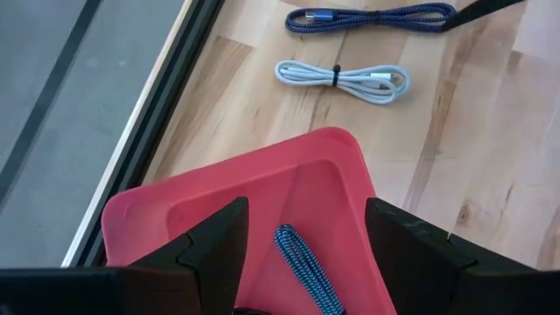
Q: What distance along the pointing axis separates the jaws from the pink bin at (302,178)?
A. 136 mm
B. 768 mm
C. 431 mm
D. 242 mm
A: A
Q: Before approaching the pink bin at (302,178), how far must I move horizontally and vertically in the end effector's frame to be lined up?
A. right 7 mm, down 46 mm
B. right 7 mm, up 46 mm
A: A
